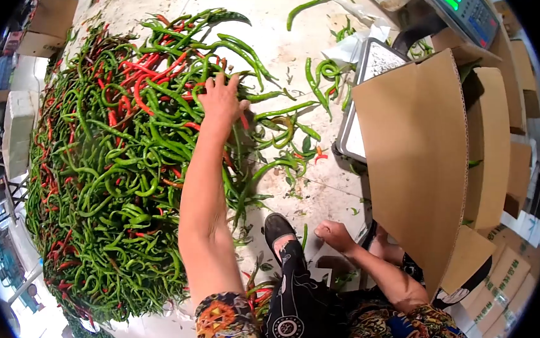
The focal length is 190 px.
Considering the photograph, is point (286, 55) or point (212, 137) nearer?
point (212, 137)

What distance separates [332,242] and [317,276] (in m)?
0.291

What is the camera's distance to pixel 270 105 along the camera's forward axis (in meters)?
0.501

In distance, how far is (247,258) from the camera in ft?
1.978

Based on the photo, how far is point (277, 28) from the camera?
0.443m

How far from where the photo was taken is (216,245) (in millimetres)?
252

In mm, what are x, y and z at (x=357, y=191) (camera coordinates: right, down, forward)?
(269, 69, 552)

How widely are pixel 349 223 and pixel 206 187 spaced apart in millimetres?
486

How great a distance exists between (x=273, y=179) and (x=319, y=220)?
0.640 feet

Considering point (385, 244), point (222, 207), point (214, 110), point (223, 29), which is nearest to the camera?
point (222, 207)

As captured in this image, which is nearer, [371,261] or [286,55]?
[371,261]

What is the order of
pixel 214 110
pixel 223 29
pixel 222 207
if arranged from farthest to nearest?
pixel 223 29 → pixel 214 110 → pixel 222 207

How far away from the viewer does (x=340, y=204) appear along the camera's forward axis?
22.02 inches

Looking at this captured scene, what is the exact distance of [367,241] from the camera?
535 millimetres

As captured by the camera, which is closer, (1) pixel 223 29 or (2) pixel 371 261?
(2) pixel 371 261

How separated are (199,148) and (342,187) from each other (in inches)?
16.49

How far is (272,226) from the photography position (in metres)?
0.539

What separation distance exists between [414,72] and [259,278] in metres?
0.718

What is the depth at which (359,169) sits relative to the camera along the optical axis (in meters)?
0.535

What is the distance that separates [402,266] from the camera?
0.371 meters

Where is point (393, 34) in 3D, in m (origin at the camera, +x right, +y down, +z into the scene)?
(0.416, -0.446, 0.428)

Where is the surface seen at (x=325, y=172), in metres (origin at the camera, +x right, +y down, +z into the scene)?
(0.157, 0.010, 0.539)

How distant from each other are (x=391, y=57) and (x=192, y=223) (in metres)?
0.585
